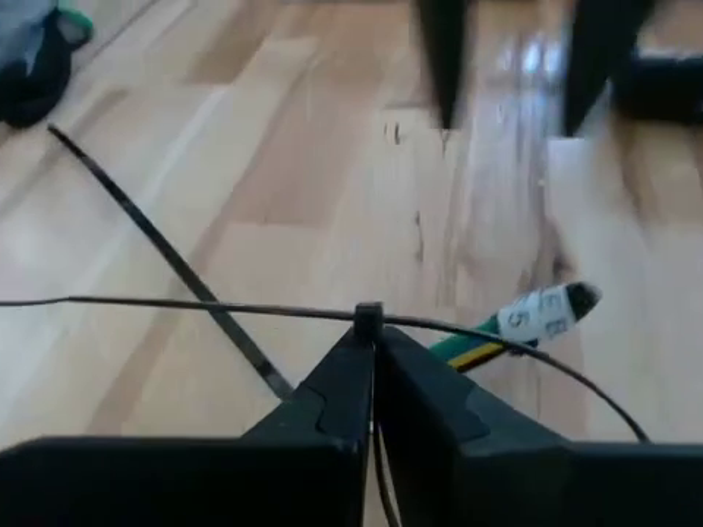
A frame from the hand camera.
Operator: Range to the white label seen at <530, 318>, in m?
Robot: 0.117m
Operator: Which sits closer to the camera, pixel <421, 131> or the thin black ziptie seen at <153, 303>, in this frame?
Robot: the thin black ziptie seen at <153, 303>
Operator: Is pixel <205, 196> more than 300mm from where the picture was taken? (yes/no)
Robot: no
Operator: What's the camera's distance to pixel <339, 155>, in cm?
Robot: 21.6cm
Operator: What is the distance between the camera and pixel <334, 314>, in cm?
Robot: 16.0cm
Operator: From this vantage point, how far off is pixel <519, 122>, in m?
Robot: 0.215m
